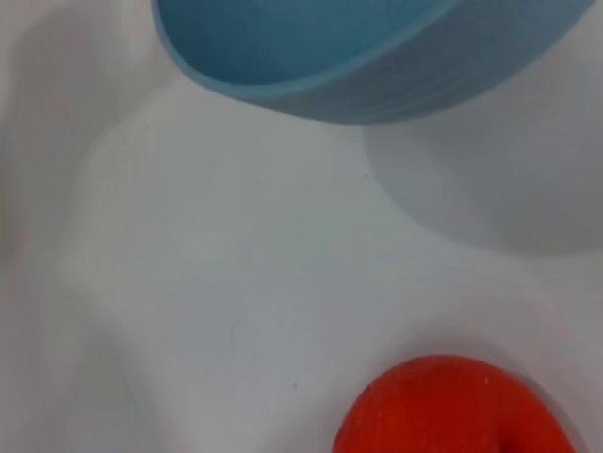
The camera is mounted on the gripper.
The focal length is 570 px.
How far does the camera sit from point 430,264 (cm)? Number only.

23.1

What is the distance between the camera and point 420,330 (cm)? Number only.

22.1

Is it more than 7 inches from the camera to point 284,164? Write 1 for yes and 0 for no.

1

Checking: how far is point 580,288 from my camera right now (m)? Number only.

0.211

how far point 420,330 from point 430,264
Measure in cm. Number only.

2.8

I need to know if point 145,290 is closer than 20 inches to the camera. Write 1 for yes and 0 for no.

1

